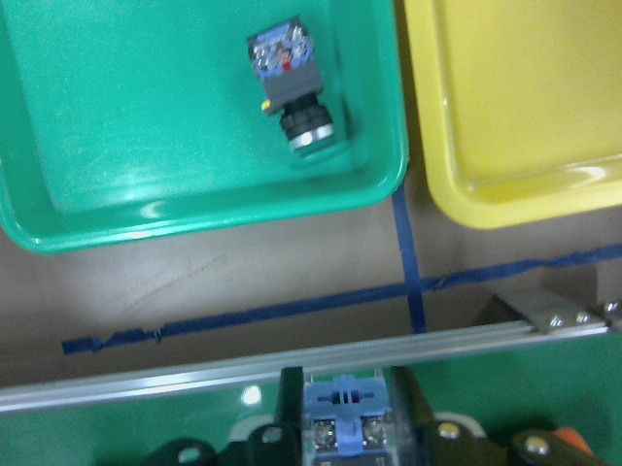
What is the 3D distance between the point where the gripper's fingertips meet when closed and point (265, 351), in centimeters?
17.6

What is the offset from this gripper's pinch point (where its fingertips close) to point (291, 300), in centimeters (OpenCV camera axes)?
(-2.7, -1.0, 16.1)

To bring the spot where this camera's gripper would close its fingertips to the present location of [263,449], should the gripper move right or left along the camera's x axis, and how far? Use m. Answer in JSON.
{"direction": "left", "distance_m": 0.023}

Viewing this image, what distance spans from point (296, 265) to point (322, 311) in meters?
0.038

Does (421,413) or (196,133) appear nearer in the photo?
(421,413)

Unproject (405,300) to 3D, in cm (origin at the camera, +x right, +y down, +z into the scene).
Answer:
(6.5, 4.8, 31.9)

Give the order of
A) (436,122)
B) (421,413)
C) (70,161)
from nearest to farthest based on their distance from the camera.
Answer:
1. (421,413)
2. (436,122)
3. (70,161)

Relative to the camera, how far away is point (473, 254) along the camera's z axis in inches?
12.31

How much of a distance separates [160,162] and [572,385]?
28.9 centimetres

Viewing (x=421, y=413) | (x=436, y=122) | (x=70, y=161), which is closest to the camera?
(x=421, y=413)

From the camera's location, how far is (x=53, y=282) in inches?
12.67

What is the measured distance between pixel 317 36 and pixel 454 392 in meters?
0.234

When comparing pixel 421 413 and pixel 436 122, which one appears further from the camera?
pixel 436 122

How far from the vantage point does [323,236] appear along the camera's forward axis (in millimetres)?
313

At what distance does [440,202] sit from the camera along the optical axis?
28.8cm

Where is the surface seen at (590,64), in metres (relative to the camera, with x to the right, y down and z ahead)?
(0.178, -0.108, 0.288)

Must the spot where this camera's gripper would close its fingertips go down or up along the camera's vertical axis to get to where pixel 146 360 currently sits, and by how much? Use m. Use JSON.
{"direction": "down", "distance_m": 0.035}

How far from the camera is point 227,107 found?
0.298 m

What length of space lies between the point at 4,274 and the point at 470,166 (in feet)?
1.092

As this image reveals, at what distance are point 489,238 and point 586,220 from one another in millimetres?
67

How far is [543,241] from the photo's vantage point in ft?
1.018

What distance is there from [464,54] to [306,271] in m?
0.174

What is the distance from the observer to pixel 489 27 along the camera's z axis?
0.281 m

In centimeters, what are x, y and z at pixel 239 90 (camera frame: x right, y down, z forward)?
(-4.8, -9.3, 29.5)

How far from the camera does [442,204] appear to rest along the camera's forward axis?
0.288 meters

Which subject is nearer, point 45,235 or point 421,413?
point 421,413

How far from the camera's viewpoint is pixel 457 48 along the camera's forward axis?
0.282 meters
